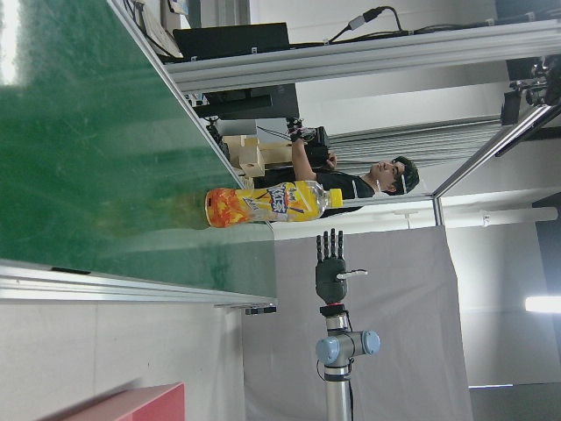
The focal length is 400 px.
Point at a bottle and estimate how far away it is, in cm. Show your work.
Position in the image: (299, 201)
Endpoints: (272, 187), (275, 220)
Size in pixels = √((275 - 272)² + (220 - 187)²) = 33 px
Physical size ≈ 5.7 cm
Depth = focal length × physical size / size in pixels = 400 × 5.7 / 33 = 69.1 cm
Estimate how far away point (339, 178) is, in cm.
209.2
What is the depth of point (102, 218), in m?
0.328
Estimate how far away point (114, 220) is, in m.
0.347
